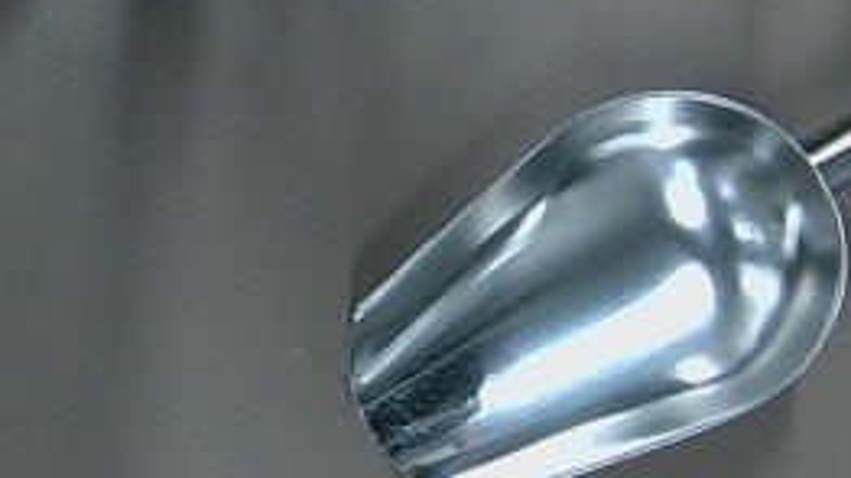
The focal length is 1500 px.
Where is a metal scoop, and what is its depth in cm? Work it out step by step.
Location: (638, 284)
Opposite edges: (677, 93), (809, 358)
Span in the image = √((809 - 677)² + (358 - 93)²) = 296 px
True span ≈ 8.5 cm
Depth = focal length × true span / span in the image = 1500 × 8.5 / 296 = 43.1 cm
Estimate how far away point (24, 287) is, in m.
0.477
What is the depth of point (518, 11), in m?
0.486
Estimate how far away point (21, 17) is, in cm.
49.1
